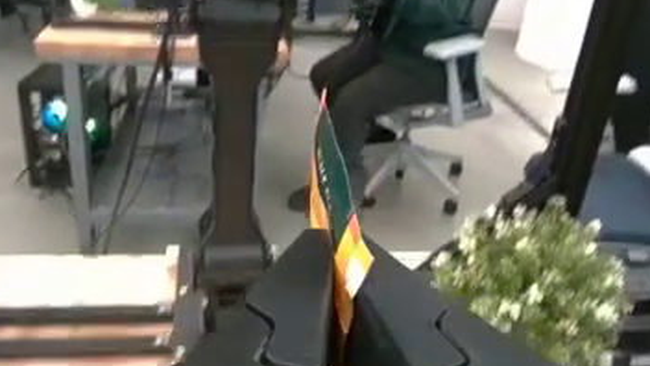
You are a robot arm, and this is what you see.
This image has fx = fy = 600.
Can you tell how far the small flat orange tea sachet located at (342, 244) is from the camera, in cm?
Estimated at 9.5 cm.
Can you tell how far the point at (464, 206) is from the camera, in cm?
Estimated at 275.7 cm.
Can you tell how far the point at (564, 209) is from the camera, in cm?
Estimated at 65.9 cm.
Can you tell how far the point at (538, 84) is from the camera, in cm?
Estimated at 430.6 cm.
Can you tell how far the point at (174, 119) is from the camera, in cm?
Estimated at 297.3 cm.
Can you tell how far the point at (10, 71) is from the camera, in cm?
Estimated at 378.9 cm.
